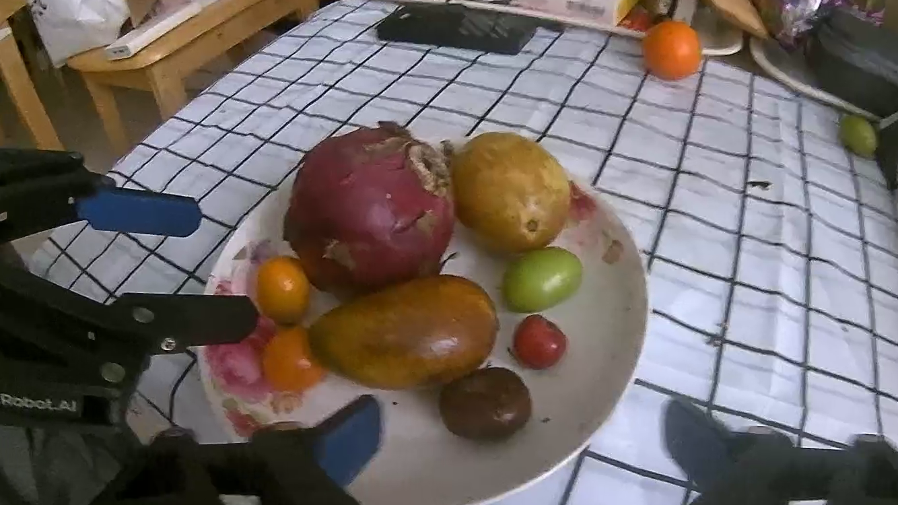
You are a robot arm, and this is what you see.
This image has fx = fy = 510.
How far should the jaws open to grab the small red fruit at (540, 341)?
About 0.9 inches
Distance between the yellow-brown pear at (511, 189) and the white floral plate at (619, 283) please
About 2.5 inches
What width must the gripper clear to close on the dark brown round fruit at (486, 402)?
About 1.4 inches
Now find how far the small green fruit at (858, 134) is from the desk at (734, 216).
About 6.8 inches
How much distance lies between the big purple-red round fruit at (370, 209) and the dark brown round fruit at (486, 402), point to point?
About 3.3 inches
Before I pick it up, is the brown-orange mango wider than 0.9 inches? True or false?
True
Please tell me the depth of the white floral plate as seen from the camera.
About 8.7 inches
